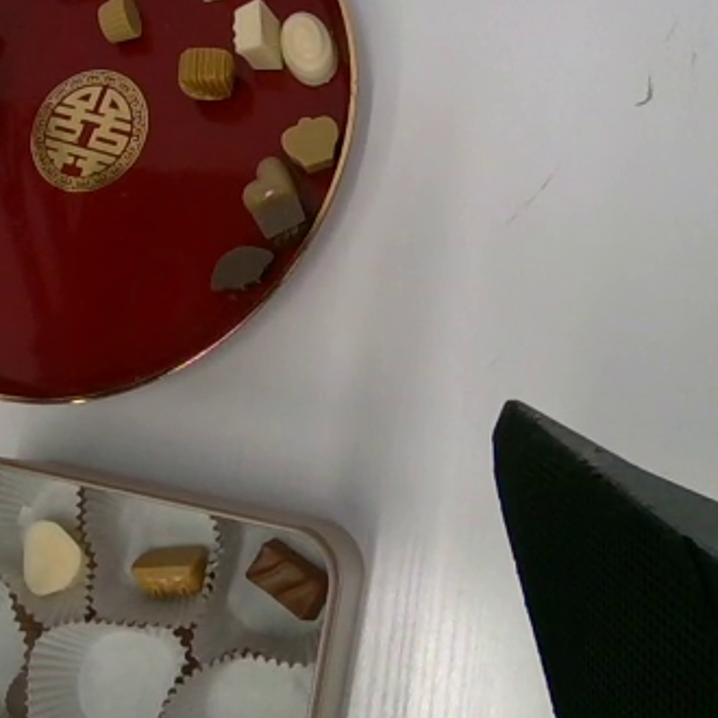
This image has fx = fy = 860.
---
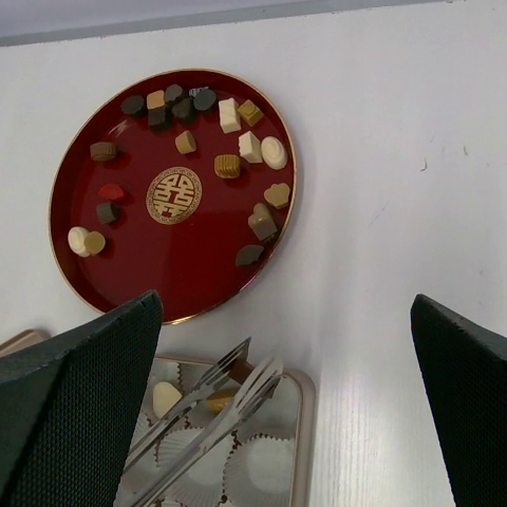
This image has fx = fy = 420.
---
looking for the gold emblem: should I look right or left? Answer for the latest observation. left
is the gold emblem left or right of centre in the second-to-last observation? left
